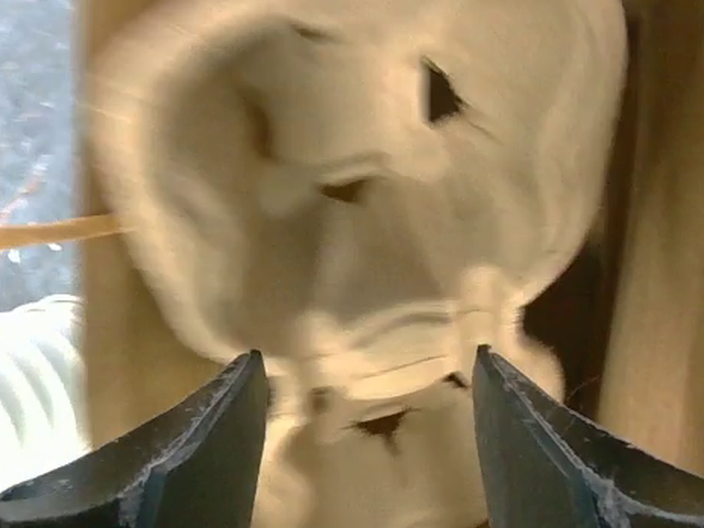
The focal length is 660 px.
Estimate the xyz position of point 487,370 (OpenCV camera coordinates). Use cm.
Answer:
(2.8, 2.2, 13.3)

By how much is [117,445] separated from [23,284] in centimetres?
50.9

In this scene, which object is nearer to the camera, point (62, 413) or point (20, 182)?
point (62, 413)

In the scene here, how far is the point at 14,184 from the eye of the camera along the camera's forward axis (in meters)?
0.52

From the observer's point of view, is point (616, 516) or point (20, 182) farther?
point (20, 182)

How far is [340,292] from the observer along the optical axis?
180 millimetres

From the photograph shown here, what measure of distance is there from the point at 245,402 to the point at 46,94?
43.9cm

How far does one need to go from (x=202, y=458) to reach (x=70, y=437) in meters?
0.26

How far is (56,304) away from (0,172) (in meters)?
0.22

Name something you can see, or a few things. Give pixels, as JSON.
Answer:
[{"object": "pulp cup carrier", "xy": [374, 217]}]

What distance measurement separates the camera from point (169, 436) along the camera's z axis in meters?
0.10

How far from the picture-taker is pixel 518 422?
105mm

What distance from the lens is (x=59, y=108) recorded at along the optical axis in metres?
0.48

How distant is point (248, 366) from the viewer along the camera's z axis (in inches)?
5.29

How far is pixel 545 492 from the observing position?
88 mm

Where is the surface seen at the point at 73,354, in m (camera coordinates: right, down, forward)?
(-0.138, 0.045, 0.330)

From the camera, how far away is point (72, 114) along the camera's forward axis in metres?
0.48
